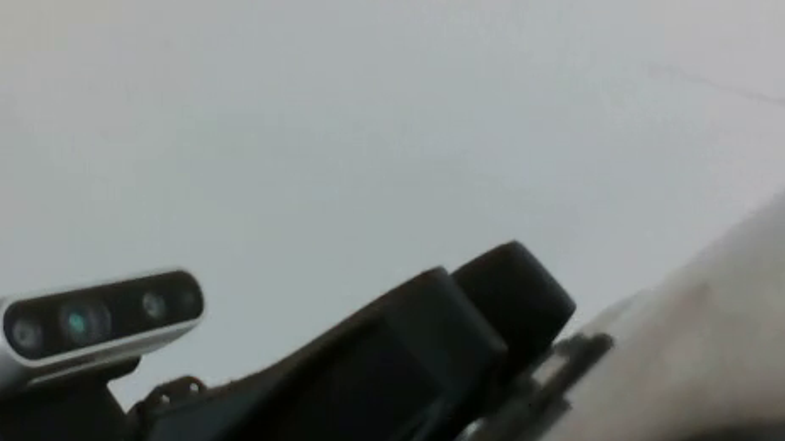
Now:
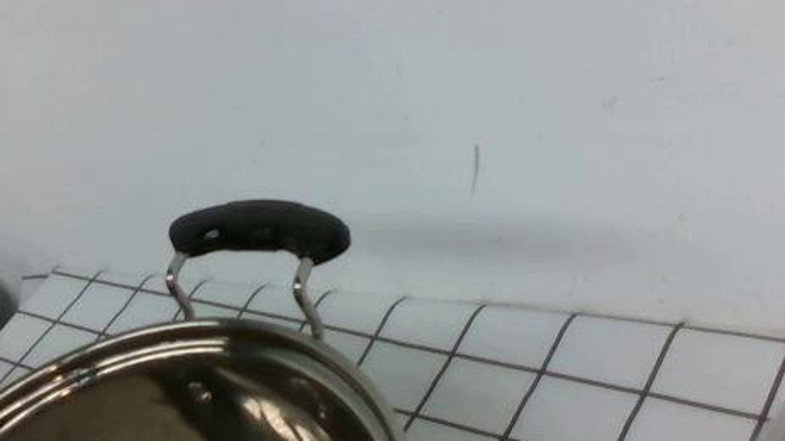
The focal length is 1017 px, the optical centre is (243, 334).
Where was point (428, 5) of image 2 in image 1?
[693, 215]
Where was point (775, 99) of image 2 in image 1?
out of view
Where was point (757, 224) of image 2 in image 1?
out of view
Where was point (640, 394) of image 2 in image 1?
out of view
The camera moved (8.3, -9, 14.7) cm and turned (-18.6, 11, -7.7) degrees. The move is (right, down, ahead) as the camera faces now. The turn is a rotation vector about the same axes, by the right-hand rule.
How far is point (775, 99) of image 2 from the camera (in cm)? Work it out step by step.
In image 1: out of view, so can't triangulate
Depth ≈ 35.9 cm
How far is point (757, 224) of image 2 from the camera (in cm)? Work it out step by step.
In image 1: out of view, so can't triangulate
Depth ≈ 40.8 cm
